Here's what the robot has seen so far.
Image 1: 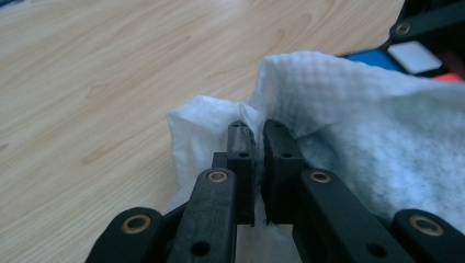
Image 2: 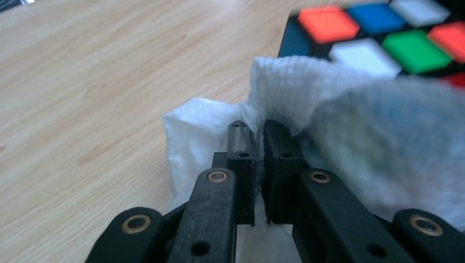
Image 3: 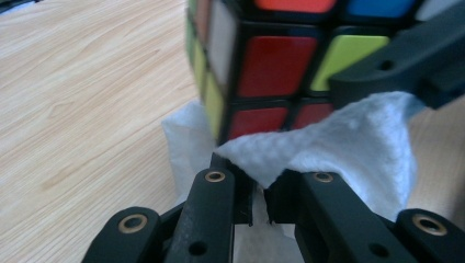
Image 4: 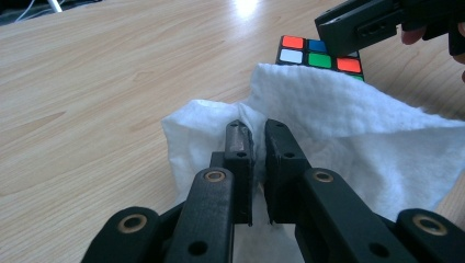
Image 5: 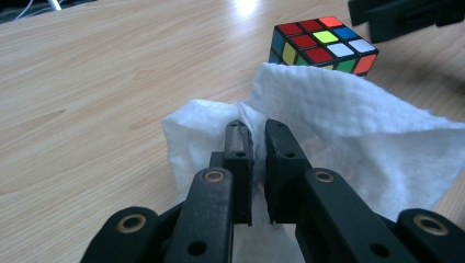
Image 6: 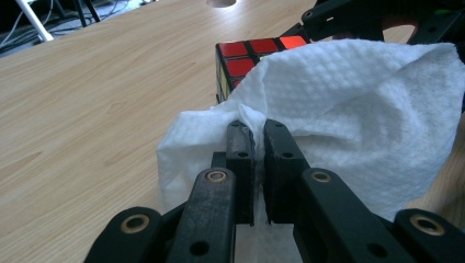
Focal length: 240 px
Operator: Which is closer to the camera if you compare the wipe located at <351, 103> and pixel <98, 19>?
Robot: wipe located at <351, 103>
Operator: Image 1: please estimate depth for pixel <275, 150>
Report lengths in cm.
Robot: 8.0
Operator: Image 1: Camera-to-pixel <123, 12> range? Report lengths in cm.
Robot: 26.5
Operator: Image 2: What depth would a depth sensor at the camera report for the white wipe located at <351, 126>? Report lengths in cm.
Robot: 7.5
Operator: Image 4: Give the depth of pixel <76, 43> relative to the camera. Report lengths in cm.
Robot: 26.7
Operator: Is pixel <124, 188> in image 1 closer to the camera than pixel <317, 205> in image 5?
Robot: no
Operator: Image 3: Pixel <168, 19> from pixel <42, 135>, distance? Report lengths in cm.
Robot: 17.6
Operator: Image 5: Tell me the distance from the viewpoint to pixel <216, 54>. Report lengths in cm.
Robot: 25.6
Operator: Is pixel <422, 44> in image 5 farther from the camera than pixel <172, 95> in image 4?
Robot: yes
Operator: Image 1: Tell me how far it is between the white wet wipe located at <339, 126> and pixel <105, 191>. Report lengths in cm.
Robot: 14.7
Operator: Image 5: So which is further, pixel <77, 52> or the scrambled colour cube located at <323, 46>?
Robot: pixel <77, 52>
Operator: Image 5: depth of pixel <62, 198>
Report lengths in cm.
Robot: 15.0
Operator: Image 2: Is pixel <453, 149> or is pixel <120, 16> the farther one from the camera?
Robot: pixel <120, 16>
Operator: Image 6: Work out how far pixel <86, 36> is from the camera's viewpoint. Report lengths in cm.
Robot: 33.2
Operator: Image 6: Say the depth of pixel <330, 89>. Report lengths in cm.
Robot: 9.4
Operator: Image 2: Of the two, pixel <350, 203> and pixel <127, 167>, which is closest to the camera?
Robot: pixel <350, 203>
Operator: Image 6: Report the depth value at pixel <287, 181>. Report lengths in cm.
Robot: 7.6
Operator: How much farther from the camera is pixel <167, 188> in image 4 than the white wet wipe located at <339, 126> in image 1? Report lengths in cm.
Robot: 7.9
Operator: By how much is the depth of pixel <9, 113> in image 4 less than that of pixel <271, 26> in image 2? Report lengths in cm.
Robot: 4.8
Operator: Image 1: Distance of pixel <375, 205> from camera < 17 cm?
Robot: yes
